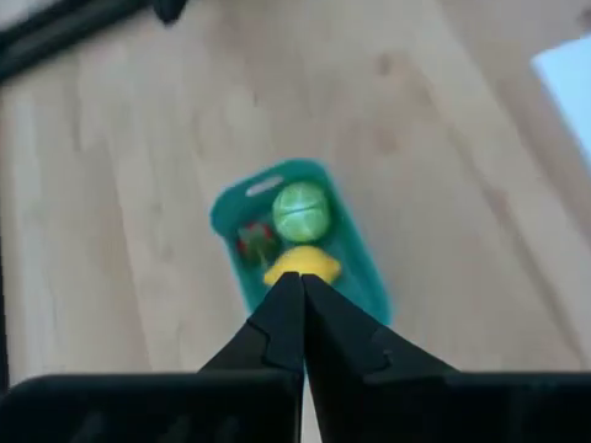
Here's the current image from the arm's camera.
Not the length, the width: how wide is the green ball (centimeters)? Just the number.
4.8

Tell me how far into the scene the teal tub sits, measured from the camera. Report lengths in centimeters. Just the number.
34.0

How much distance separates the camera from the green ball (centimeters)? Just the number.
32.3

